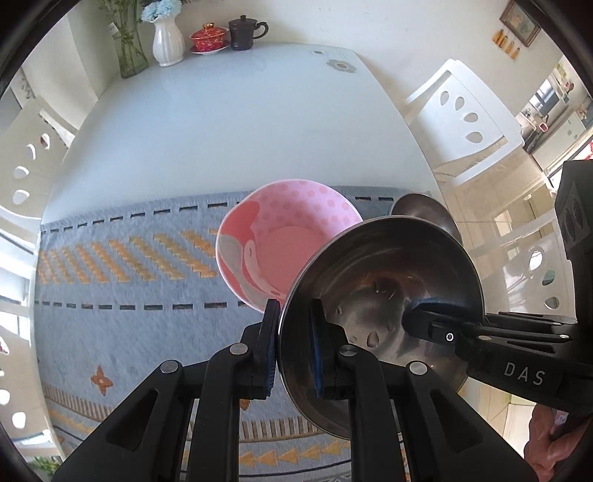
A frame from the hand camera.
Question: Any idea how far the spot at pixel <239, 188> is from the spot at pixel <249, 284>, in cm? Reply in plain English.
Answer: Measured point to point, the spot at pixel <239, 188> and the spot at pixel <249, 284> are 14.5 centimeters apart.

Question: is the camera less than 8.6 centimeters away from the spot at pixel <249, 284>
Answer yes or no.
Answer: No

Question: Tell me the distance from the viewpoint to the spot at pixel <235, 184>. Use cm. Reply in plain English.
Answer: The spot at pixel <235, 184> is at a depth of 29.0 centimeters.

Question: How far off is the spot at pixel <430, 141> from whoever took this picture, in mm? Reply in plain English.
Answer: The spot at pixel <430, 141> lies at roughly 540 millimeters from the camera.

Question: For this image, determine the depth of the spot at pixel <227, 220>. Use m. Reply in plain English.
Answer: The spot at pixel <227, 220> is at a depth of 0.197 meters.

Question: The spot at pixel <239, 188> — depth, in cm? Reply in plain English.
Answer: The depth of the spot at pixel <239, 188> is 28.8 centimeters.

